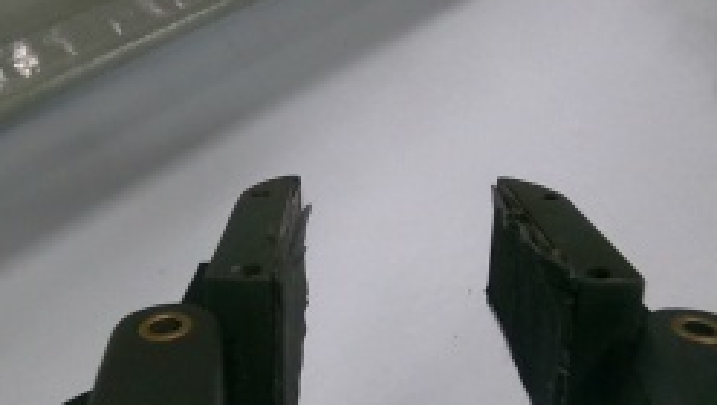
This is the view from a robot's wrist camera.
Operator: Depth estimate for the surface at (617, 394), please.
Robot: Approx. 8.0cm.
Operator: Depth of the surface at (527, 53) from the viewer?
Robot: Approx. 30.5cm.
Operator: Depth to the surface at (438, 357), please.
Robot: Approx. 22.5cm.
Operator: What's the depth of the surface at (70, 1) in this frame?
Robot: Approx. 22.9cm.
Operator: Tell me how far into the scene the surface at (143, 334) sits, measured from the camera.
Robot: Approx. 7.3cm.
